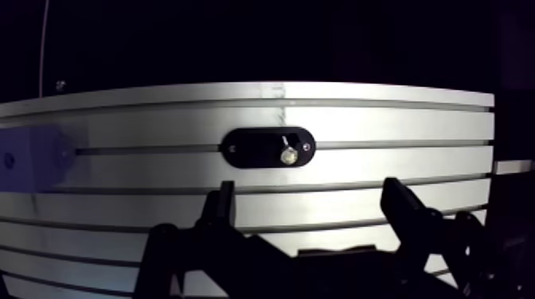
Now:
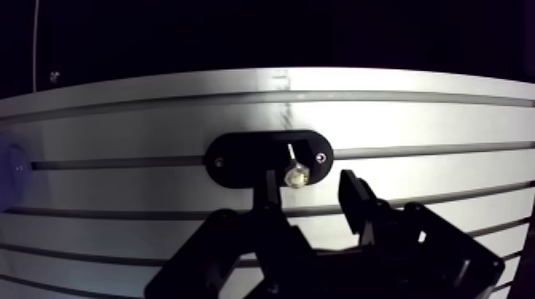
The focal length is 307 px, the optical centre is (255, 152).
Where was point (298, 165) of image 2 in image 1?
[289, 147]
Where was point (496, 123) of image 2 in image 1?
[449, 124]
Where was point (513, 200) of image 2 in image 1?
[469, 188]
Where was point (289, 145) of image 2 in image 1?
[283, 136]
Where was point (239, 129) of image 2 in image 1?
[246, 125]
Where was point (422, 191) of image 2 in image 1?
[386, 176]
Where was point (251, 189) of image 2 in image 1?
[256, 169]
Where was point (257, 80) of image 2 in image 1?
[261, 90]
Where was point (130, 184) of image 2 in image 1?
[161, 166]
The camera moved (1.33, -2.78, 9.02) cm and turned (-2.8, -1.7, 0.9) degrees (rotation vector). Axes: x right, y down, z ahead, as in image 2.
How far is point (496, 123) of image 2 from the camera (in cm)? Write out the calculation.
Match in image 1: (449, 124)
Lens distortion: too large to triangulate
Depth ≈ 25.1 cm
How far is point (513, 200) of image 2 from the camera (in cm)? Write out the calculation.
Match in image 1: (469, 188)
Lens distortion: too large to triangulate
Depth ≈ 26.7 cm
